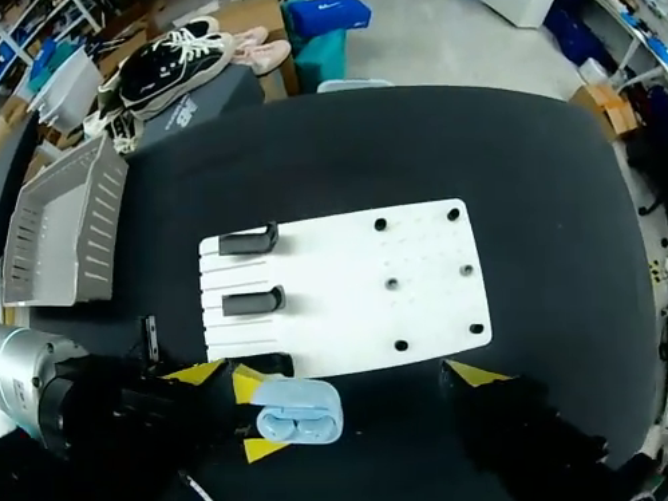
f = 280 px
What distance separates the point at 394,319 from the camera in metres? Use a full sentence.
The distance from the camera to the point at 394,319 comes out to 0.26 metres.
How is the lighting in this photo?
Bright indoor lighting
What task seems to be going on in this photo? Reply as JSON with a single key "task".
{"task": "a robot is handling a small pale blue case near a white board on a dark table"}
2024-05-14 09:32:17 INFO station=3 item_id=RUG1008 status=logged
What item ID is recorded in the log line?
RUG1008
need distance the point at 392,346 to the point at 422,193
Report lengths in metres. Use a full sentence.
The distance of the point at 392,346 from the point at 422,193 is about 0.17 metres.
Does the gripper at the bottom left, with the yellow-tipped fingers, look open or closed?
Partly open, around a pale blue case
